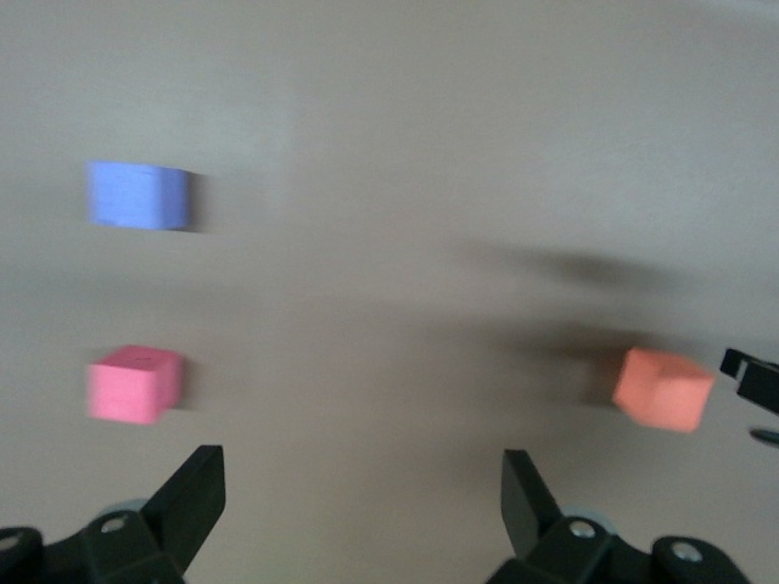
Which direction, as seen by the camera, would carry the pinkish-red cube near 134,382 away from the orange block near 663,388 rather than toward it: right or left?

Left

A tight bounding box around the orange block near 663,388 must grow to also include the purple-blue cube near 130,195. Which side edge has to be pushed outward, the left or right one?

Left

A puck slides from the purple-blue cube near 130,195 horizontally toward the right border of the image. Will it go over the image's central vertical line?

Yes

